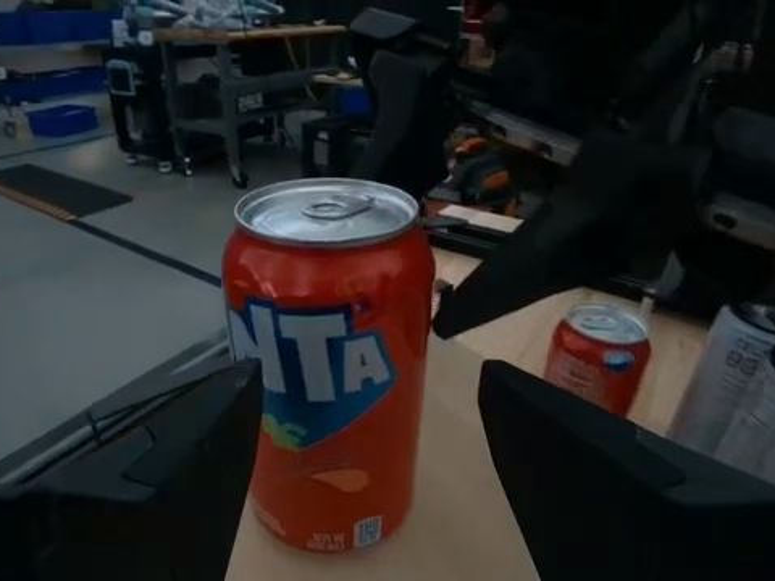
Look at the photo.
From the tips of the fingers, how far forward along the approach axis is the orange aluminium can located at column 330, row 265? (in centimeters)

3.9

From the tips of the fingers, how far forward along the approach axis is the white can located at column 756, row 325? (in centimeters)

19.4

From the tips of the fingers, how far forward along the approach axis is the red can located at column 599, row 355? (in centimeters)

23.0

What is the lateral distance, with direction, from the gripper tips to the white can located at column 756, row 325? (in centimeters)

24.9 right

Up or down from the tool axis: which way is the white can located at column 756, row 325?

down

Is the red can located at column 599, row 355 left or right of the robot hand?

right

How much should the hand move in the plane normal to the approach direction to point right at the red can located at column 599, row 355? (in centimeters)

17.8 right and 10.7 down

